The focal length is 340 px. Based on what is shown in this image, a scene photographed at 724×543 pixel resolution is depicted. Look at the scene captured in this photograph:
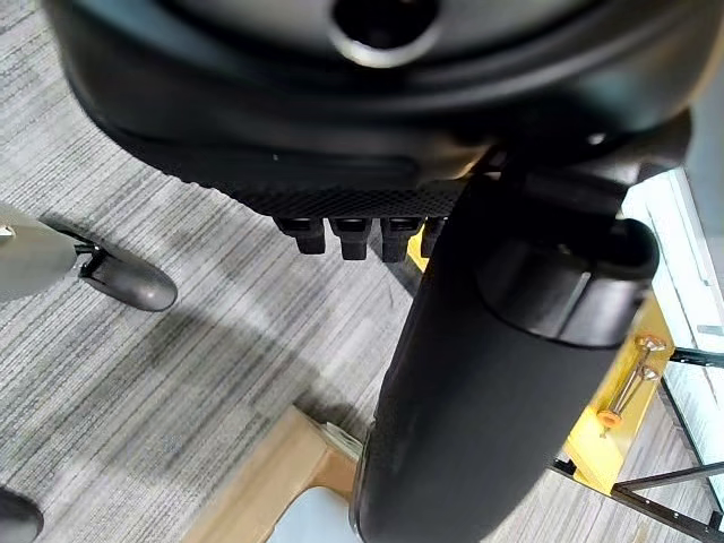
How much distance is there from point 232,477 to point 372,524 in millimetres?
580

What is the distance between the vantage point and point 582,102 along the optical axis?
0.045 meters

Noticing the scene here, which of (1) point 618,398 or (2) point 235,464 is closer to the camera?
(2) point 235,464

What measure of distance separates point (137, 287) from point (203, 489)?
0.327 m

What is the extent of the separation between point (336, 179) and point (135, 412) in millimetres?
596

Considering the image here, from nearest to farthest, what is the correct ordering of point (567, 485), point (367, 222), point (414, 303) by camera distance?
point (414, 303)
point (367, 222)
point (567, 485)

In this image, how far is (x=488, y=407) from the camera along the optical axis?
0.066m

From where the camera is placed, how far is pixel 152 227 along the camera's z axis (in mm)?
506

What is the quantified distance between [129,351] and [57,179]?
0.827ft

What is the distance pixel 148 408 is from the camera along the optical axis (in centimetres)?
51.0

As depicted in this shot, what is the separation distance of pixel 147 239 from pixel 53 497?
0.376 metres

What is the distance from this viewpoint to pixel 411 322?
75mm

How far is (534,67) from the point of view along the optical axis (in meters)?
0.042

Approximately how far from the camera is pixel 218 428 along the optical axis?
54.9cm

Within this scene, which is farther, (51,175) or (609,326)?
(51,175)

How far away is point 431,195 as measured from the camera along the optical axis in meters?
0.083

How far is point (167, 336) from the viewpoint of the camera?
1.700 feet

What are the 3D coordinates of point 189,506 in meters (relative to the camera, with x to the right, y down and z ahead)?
(-0.291, 0.339, 0.532)

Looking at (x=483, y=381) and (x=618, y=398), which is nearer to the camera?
(x=483, y=381)

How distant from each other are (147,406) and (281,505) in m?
0.246

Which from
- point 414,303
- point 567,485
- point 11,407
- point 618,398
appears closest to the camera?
point 414,303

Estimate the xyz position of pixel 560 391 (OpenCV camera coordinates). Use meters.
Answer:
(0.034, 0.019, 0.064)

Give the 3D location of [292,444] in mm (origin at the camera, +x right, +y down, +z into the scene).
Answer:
(-132, 244, 533)
